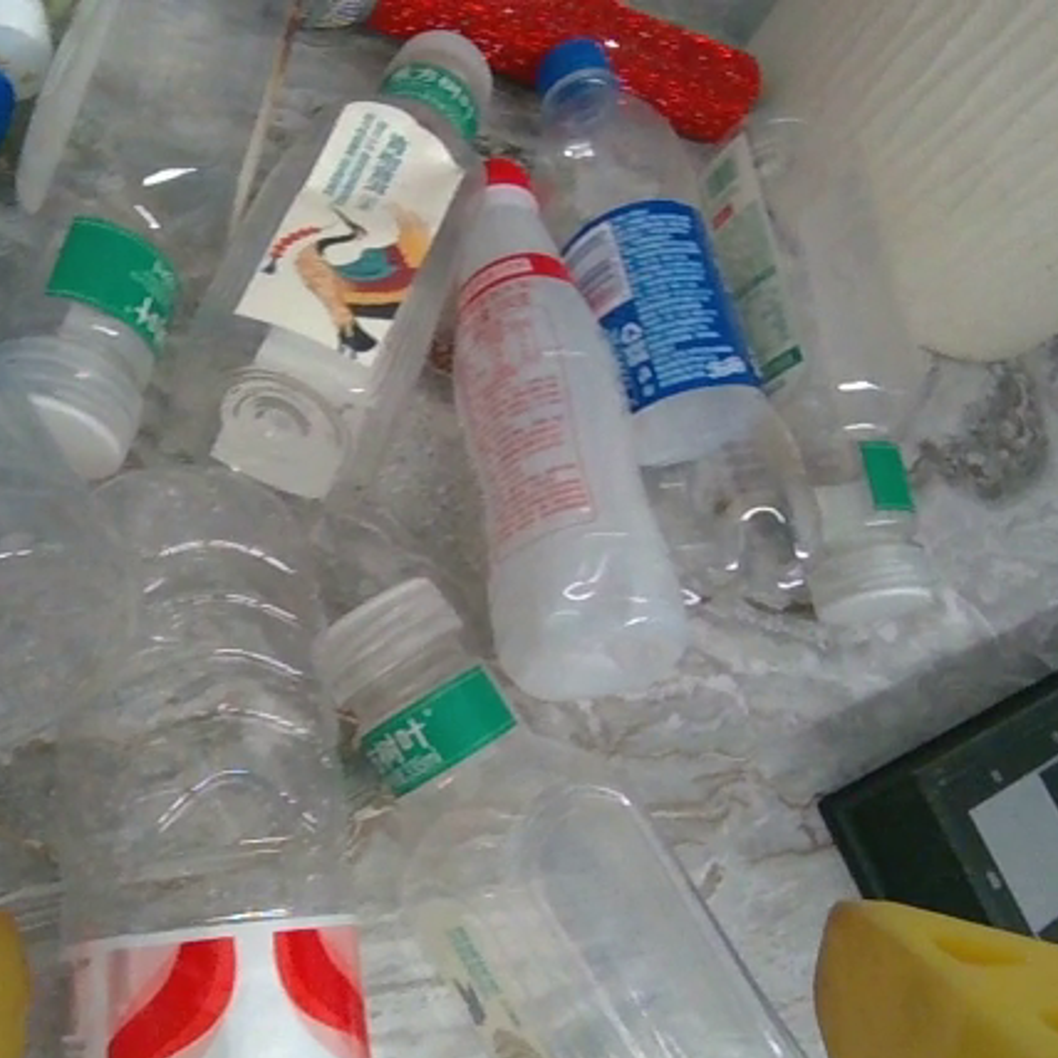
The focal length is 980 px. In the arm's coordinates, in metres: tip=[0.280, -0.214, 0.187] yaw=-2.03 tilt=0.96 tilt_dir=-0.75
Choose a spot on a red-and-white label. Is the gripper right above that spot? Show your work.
Red-and-white label: pixel (224, 1039)
Going straight down, the gripper lands at: (196, 1014)
Error right in the image ≈ 0.006 m
Error up in the image ≈ -0.005 m
Image right, in the arm's axes = (cos(yaw), sin(yaw)) = (cos(-2.03), sin(-2.03)) = (-0.443, -0.896)
Image up, in the arm's axes = (-sin(yaw), cos(yaw)) = (0.896, -0.443)
Move = error right · image right + error up · image up = 0.006 · (-0.443, -0.896) + (-0.005) · (0.896, -0.443) = (-0.007, -0.003) m
Target = tip + move = (0.280, -0.214) + (-0.007, -0.003) = (0.273, -0.217) m
Distance to move = √((-0.007)² + (-0.003)²) = 0.008 m
Lined up (within 0.02 m)? 0.008 < 0.02, so yes
